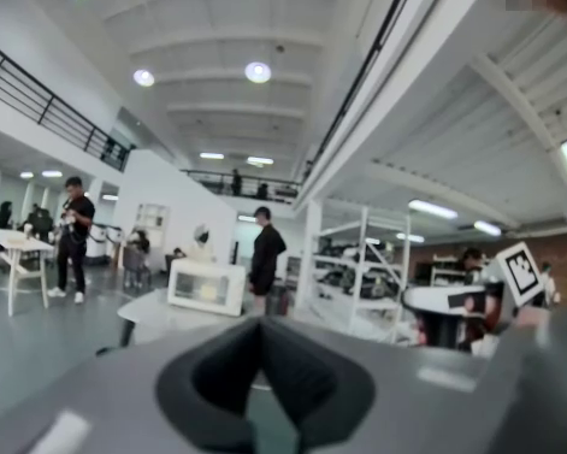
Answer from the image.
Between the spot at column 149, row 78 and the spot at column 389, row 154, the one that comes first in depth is the spot at column 389, row 154.
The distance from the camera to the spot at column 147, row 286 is 2.87 m.
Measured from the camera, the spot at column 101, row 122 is 3.07 m away.
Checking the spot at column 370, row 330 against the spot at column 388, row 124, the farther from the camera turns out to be the spot at column 370, row 330.
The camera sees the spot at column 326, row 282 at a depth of 2.77 m.
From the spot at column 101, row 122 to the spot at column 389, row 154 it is 6.72 m.
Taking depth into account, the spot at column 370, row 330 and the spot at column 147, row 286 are 3.83 m apart.
